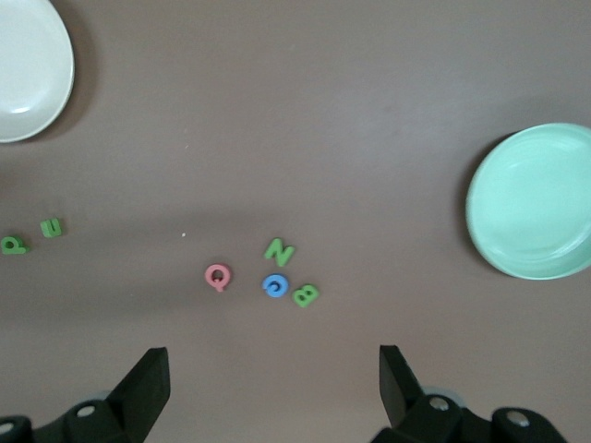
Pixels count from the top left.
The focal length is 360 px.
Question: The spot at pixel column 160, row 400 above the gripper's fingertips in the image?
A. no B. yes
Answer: A

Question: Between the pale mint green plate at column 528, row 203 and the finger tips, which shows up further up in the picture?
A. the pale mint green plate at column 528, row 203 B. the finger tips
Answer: A

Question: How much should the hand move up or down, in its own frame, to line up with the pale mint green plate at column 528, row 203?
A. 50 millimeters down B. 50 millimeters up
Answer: B

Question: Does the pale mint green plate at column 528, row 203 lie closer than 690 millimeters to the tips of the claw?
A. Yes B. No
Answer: A

